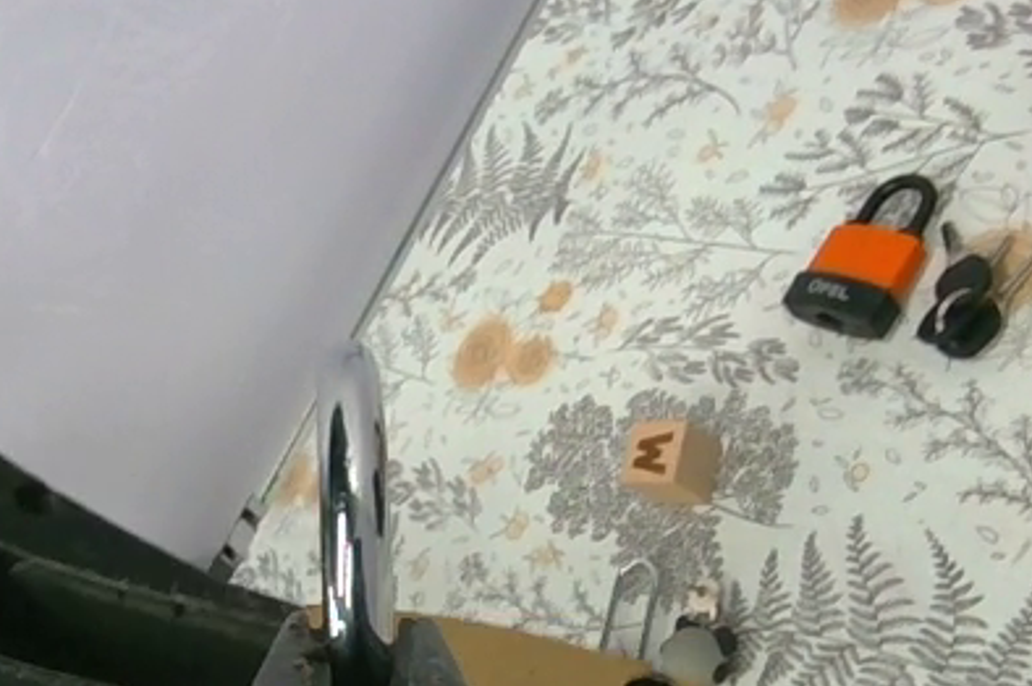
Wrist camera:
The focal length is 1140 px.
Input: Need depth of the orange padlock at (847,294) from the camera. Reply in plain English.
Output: The orange padlock at (847,294) has a depth from the camera of 463 mm.
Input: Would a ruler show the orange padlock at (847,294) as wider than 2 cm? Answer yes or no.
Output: yes
